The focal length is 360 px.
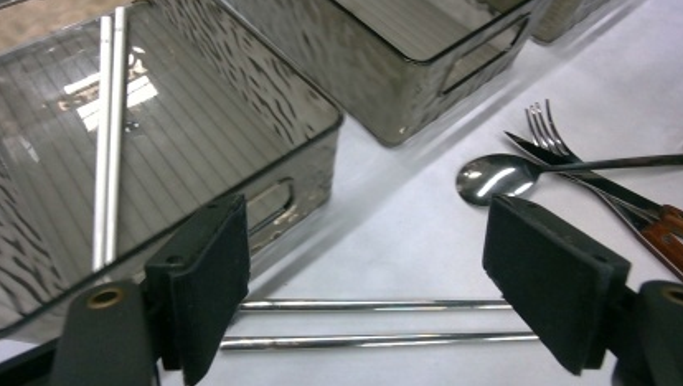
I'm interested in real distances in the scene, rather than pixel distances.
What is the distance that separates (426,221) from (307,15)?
152mm

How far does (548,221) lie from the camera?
0.274ft

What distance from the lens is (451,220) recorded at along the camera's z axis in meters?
0.226

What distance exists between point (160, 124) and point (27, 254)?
0.110 meters

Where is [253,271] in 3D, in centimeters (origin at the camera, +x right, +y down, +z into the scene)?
(-5.0, 4.5, 20.3)

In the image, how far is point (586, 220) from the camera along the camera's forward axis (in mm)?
231

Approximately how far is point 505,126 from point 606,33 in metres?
0.165

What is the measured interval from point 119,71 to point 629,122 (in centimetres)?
39.0

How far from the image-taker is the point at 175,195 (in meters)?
0.221

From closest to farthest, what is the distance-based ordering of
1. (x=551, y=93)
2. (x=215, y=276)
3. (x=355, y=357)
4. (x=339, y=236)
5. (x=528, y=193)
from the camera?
(x=215, y=276) < (x=355, y=357) < (x=339, y=236) < (x=528, y=193) < (x=551, y=93)

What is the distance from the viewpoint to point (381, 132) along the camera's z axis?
242 mm

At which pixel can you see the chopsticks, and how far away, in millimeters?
[370, 305], 197 millimeters

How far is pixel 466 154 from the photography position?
0.252m

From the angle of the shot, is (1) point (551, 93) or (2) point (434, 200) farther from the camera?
(1) point (551, 93)

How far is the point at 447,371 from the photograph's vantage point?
184 mm

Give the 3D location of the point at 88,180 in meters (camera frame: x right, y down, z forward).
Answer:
(-0.159, -0.008, 0.222)

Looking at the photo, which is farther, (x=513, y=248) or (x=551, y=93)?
(x=551, y=93)

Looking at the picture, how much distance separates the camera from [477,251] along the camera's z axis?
0.217 m
